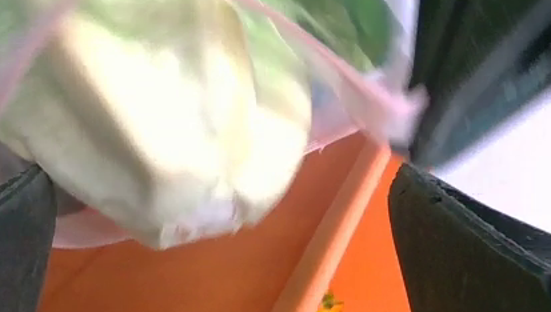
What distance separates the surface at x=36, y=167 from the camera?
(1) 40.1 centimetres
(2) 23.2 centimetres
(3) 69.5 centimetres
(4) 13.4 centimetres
4
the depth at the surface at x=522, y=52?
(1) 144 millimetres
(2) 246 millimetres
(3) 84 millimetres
1
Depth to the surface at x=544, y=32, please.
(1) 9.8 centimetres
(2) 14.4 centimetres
2
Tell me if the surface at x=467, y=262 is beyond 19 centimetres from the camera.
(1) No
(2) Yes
1
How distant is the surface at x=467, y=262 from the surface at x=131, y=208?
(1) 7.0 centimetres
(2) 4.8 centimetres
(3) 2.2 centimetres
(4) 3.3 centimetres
1
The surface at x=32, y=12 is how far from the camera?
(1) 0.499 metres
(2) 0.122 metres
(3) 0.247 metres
2
